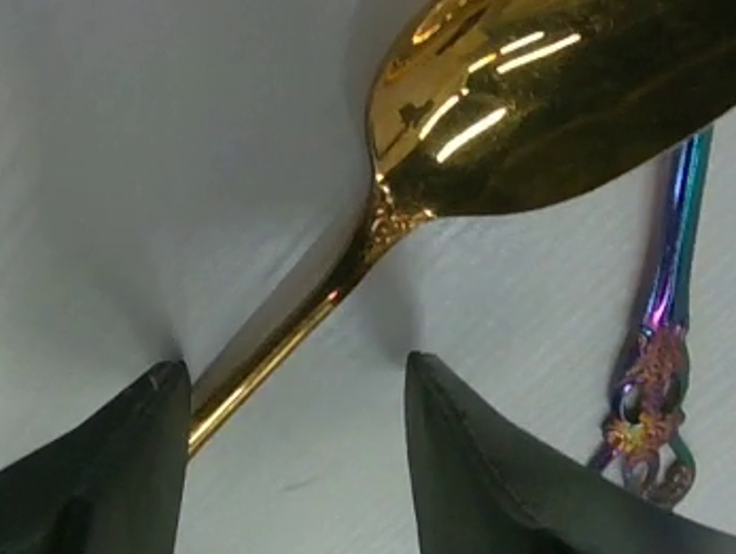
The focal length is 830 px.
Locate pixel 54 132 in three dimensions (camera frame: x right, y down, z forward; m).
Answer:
(-0.046, -0.021, 0.116)

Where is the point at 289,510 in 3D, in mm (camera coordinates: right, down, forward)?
(-17, 49, 172)

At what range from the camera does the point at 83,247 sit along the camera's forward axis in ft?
0.419

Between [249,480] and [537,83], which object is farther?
[249,480]

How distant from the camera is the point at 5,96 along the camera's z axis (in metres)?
0.112

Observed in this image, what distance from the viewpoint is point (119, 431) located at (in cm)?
10.3

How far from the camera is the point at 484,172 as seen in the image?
0.116 metres

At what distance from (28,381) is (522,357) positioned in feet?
0.295

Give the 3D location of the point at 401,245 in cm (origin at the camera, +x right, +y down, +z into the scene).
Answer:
(0.5, -0.5, 13.8)

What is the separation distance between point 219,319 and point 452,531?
56 millimetres

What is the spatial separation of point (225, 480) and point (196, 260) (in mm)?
53

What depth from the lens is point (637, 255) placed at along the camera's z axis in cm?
14.8

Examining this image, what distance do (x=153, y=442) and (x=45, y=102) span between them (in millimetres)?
51

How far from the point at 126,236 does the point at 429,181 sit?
0.048 meters

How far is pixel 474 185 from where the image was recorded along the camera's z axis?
11.8cm

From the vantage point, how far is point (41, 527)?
0.237 ft

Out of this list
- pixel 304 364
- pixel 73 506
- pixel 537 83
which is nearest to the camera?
pixel 73 506

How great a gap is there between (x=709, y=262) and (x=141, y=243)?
99mm

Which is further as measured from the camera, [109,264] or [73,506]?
[109,264]

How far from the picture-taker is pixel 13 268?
128 millimetres

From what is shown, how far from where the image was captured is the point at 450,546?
10.5cm

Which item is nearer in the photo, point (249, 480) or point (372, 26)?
point (372, 26)

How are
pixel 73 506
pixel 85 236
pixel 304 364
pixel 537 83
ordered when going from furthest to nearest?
pixel 304 364, pixel 85 236, pixel 537 83, pixel 73 506
